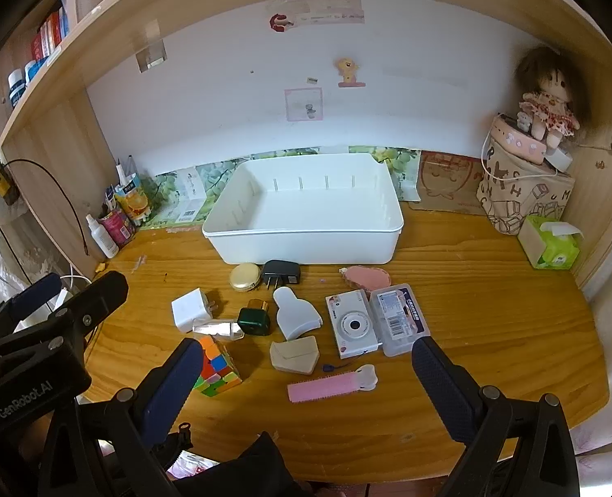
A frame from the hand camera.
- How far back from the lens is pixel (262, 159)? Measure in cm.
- approximately 53.5 centimeters
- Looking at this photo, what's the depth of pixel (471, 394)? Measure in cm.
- approximately 6.0 centimeters
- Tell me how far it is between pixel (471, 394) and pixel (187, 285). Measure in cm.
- approximately 45.8 centimeters
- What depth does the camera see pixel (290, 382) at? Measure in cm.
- approximately 28.8 centimeters
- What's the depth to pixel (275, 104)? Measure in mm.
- approximately 448 millimeters
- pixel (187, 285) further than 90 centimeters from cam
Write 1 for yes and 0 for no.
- 0
